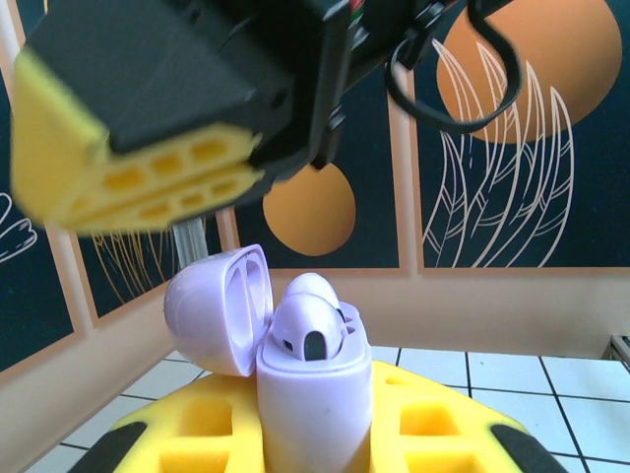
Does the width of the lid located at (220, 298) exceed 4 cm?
Nope.
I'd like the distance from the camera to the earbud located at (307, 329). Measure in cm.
6.1
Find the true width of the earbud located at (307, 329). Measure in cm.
1.2
